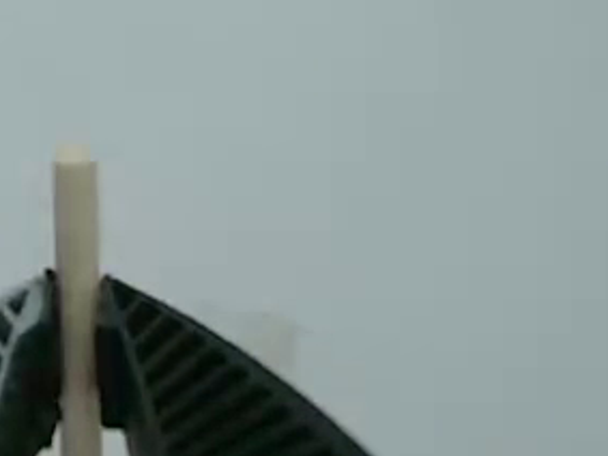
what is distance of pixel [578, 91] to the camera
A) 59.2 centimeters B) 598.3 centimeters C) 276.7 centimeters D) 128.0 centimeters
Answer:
A) 59.2 centimeters
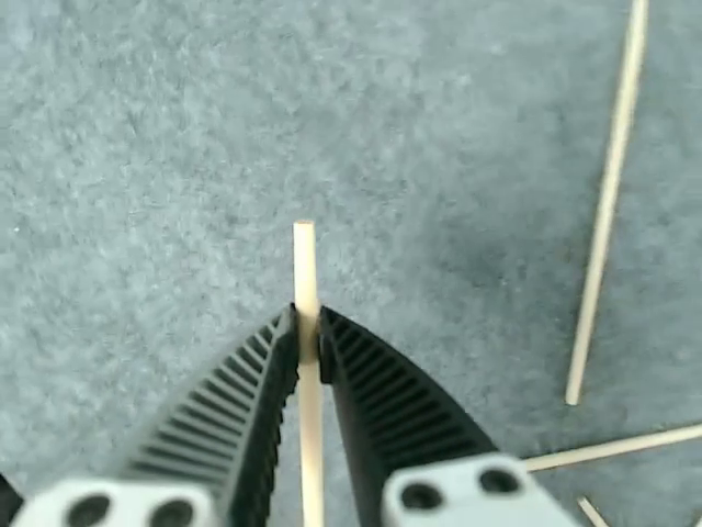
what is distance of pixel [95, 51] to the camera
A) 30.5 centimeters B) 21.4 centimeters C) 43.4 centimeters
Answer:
B) 21.4 centimeters
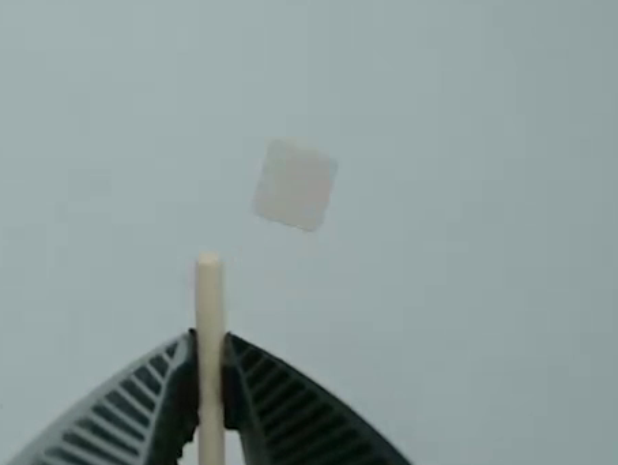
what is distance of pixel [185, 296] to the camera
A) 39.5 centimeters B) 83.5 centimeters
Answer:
A) 39.5 centimeters
